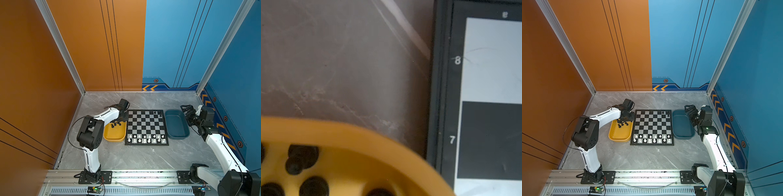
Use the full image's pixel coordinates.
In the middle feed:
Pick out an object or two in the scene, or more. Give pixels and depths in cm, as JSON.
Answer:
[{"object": "board", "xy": [443, 81], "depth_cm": 10.7}, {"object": "yellow tray", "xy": [422, 180], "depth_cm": 6.0}]

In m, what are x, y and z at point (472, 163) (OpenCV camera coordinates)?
(0.039, 0.030, 0.111)

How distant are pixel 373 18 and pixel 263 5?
0.06 meters

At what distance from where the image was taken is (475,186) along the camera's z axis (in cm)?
11.2

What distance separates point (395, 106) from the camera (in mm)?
125

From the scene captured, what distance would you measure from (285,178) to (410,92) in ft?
0.27

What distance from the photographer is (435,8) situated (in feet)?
0.34

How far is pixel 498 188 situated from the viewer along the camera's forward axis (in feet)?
0.37

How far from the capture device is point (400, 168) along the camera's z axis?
5.9 cm

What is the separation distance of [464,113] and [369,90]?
0.05m

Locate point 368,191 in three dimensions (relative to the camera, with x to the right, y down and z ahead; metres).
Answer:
(-0.013, 0.048, 0.122)

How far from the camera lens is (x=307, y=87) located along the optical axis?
0.12m

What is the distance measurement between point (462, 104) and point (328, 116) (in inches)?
2.75

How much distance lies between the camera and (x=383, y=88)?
0.406 feet

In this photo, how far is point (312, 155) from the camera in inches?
4.36
